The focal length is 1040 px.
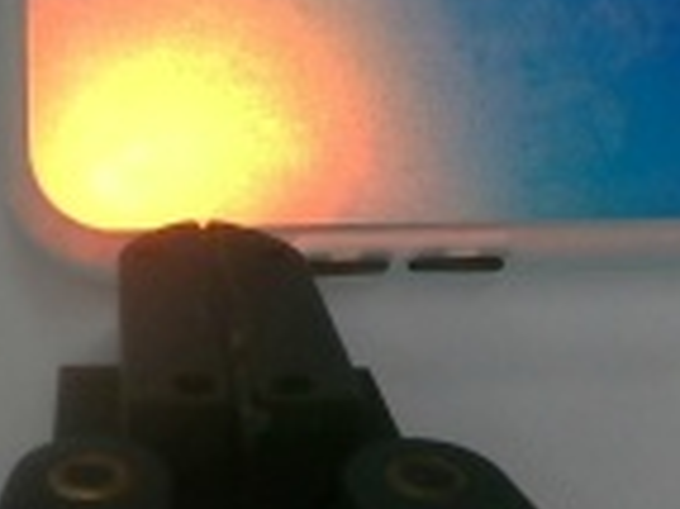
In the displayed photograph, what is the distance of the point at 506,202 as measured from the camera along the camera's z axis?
12.0 cm

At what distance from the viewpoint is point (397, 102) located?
120 mm

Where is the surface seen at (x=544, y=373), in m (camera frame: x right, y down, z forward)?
(0.020, 0.012, 0.114)

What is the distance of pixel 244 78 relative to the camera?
0.114m

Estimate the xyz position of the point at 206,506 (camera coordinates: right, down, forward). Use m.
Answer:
(-0.010, 0.018, 0.075)

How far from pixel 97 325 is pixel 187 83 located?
2.9 cm

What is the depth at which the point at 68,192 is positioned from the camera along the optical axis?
102 millimetres

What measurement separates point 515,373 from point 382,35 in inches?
1.60

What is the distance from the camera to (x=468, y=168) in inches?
4.72

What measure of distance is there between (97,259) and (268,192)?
20mm

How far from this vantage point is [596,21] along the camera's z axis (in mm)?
134

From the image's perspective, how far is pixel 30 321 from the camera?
98mm

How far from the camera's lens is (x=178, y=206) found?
4.16 inches

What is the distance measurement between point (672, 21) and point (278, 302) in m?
0.075

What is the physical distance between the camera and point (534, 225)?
12.0 centimetres

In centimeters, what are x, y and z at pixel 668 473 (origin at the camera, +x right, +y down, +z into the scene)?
(3.2, 2.2, 11.5)
